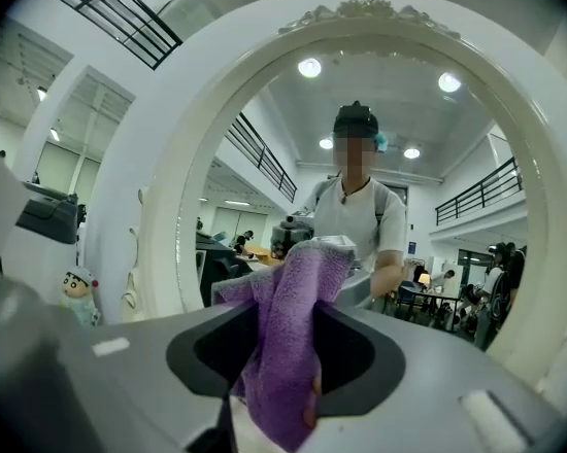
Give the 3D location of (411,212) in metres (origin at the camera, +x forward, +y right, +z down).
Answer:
(4.972, 4.947, -0.547)

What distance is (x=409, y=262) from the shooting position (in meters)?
4.42

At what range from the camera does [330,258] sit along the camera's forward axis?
0.10 meters

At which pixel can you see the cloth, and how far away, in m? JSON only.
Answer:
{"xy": [289, 349], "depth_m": 0.078}

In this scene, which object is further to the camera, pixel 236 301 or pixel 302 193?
pixel 302 193

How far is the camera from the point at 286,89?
324.9cm

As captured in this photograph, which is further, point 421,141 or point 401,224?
point 421,141

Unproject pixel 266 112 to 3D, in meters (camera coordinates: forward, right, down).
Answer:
(3.703, -0.478, -3.112)

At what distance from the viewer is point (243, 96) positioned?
0.22 meters

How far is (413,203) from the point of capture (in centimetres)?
496.0

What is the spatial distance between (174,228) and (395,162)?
6.50 meters

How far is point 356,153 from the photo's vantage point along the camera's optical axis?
485mm

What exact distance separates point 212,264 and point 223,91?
2.734 feet

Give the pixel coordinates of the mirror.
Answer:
(266, 173)

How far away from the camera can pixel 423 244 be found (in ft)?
15.05

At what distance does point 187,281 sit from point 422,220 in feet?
23.11

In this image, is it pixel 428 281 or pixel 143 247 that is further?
pixel 428 281

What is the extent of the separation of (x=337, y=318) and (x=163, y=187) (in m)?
0.24

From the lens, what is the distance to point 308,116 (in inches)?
158.97
